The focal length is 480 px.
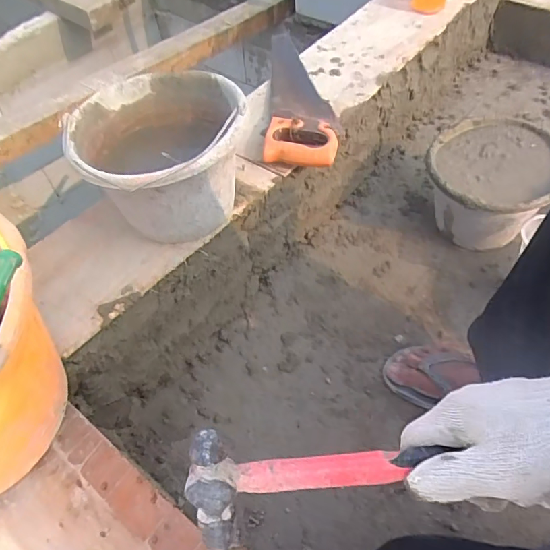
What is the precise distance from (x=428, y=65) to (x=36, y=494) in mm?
1058

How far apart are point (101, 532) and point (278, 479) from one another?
0.808 feet

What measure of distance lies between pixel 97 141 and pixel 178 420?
1.419 feet

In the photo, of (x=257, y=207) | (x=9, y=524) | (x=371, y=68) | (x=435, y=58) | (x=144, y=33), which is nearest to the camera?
(x=9, y=524)

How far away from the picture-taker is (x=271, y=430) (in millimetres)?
729

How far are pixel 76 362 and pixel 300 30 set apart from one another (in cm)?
145.5

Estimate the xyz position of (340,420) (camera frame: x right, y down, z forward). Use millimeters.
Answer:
(101, 226, 744)

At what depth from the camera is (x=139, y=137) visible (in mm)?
692

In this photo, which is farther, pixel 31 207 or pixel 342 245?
pixel 31 207

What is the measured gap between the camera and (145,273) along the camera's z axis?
2.165 ft

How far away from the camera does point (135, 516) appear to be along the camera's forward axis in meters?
0.490

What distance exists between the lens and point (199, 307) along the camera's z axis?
778 mm

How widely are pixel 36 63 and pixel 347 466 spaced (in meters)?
1.931

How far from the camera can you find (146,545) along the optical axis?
1.560 feet

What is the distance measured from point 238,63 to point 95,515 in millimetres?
1749

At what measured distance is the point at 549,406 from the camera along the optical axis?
30.3 centimetres

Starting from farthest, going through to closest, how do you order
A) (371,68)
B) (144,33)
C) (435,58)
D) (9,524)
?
1. (144,33)
2. (435,58)
3. (371,68)
4. (9,524)

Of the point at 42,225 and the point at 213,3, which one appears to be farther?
the point at 42,225

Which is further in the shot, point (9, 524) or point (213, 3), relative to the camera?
point (213, 3)

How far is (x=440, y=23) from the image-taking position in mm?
1024

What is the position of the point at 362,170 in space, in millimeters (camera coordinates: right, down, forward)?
(189, -227, 1035)

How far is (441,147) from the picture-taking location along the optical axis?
0.892 m

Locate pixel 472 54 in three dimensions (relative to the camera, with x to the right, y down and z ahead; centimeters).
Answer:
(52.6, -58.7, 127.5)
